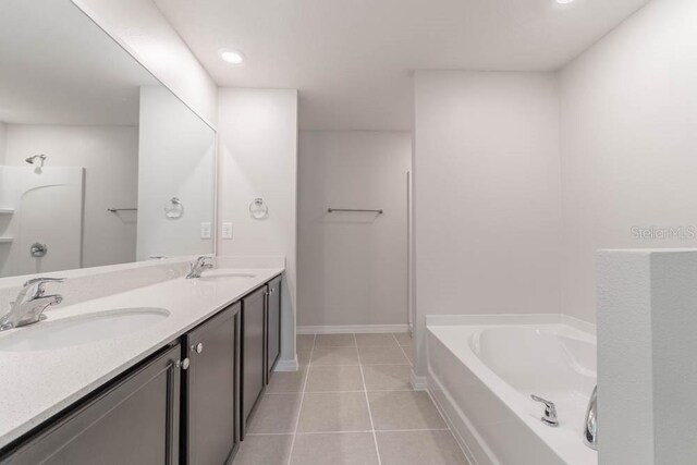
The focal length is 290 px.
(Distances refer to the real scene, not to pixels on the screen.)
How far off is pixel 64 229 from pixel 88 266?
192 mm

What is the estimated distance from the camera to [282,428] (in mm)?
1674

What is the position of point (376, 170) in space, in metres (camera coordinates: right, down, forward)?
(0.33, -0.75, 3.46)

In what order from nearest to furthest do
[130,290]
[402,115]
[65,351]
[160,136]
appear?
1. [65,351]
2. [130,290]
3. [160,136]
4. [402,115]

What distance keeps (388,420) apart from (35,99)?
7.27 feet

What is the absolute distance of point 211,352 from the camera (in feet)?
3.60

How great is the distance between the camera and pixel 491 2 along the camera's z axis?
1.60 m

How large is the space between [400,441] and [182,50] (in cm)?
274

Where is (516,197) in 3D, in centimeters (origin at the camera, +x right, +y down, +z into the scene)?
(128, -27, 219)

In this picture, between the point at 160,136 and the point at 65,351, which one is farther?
the point at 160,136

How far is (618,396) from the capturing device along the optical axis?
550mm

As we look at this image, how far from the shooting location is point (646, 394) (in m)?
0.50

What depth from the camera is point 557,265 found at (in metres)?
2.19

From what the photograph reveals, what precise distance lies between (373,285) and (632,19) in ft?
9.54

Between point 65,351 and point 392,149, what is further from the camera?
point 392,149

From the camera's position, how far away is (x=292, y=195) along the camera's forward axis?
2.45m

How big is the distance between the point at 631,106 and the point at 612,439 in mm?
1949

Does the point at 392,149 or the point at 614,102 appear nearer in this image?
the point at 614,102

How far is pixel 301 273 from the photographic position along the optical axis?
3406 millimetres

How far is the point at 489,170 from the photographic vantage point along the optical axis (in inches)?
86.1

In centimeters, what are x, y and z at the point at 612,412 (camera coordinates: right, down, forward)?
(52, 35, 56)

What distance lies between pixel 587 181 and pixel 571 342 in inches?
43.0

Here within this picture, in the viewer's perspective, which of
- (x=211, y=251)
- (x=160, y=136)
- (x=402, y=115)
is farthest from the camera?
(x=402, y=115)
